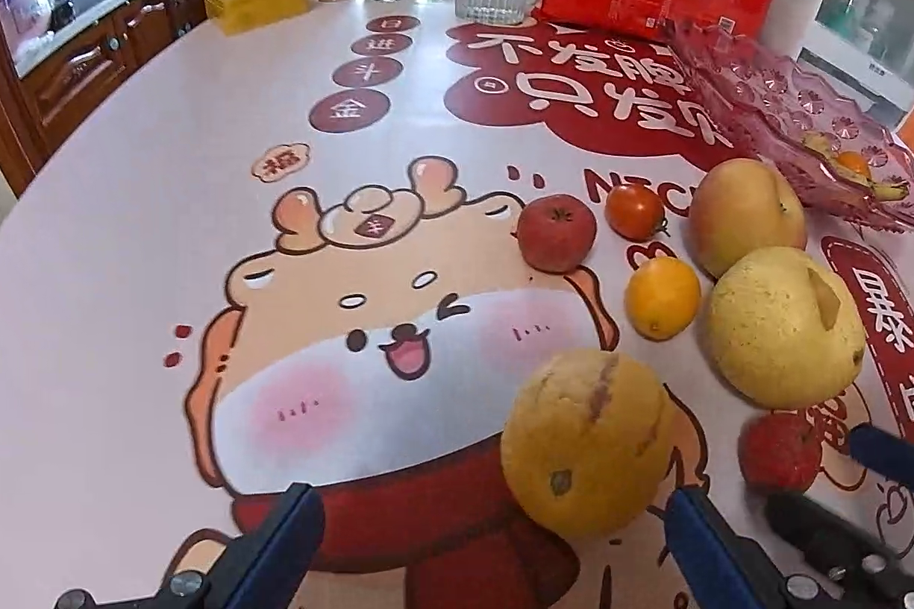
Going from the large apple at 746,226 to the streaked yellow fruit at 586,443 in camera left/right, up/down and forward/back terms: 9 centimeters left, 8 centimeters down and 6 centimeters back.
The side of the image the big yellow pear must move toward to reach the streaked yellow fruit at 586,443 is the left.
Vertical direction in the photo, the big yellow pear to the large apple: up.
